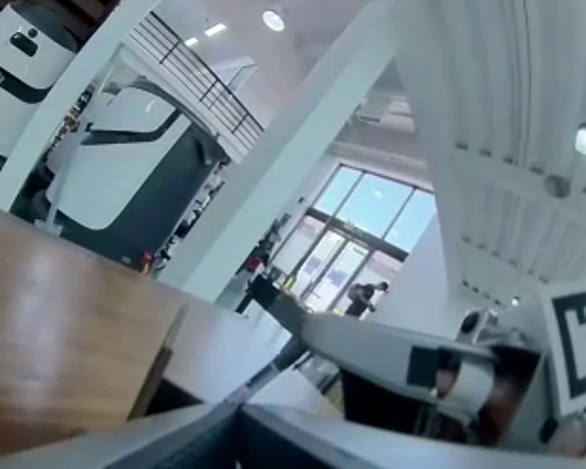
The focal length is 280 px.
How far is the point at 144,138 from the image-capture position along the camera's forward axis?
123.5 cm

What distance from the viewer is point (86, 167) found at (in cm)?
110.0

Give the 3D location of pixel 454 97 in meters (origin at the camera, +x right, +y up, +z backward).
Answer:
(1.332, 1.104, -2.172)

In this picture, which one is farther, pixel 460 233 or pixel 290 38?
pixel 290 38

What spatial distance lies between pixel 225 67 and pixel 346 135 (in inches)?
133.74

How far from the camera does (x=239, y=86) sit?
6.399 m

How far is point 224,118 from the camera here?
627.1cm

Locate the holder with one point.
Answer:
(186,369)

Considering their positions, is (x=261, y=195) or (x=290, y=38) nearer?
(x=261, y=195)

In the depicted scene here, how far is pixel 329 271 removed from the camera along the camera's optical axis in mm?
6517

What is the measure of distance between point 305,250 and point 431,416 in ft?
22.340

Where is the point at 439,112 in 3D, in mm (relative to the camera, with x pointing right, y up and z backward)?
(1211, 989, -2235)

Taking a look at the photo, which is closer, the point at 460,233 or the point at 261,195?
the point at 261,195

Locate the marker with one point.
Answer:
(275,356)

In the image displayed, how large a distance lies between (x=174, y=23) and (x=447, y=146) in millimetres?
6119

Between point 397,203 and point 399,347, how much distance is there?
22.839 feet

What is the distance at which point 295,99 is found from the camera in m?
1.401

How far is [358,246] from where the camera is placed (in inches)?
257.28

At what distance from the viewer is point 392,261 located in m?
6.121
